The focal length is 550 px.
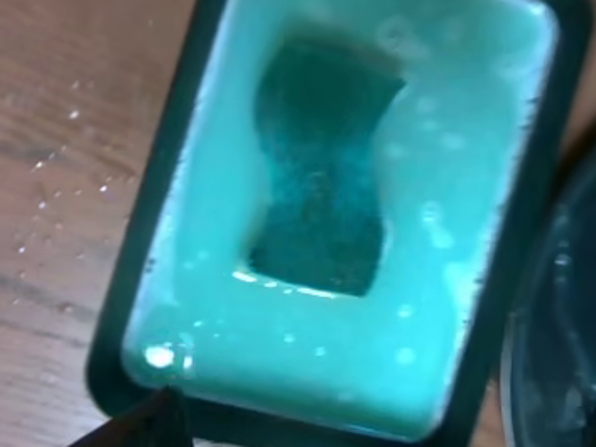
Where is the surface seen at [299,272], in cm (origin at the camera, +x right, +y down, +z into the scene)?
(0.2, 2.5, 28.8)

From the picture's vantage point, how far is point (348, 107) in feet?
0.911

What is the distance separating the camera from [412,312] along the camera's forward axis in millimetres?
296

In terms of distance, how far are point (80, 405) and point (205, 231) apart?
111mm

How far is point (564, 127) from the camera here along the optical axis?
10.61 inches

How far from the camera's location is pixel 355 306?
0.968 feet

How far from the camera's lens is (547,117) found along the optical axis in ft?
0.926

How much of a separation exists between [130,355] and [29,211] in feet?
0.283

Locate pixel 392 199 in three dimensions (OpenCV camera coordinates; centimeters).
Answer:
(5.1, -1.3, 29.2)

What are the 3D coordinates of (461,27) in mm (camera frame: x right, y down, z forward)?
(88, -106, 286)

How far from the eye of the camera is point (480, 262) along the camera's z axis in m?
0.295

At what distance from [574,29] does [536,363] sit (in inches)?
7.47

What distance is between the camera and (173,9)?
289mm

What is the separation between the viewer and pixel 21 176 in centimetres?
29.2

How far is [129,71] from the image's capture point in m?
0.291

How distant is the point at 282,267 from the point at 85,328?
0.343 ft

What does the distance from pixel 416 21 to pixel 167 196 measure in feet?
0.517

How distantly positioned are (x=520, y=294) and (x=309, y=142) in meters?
0.144
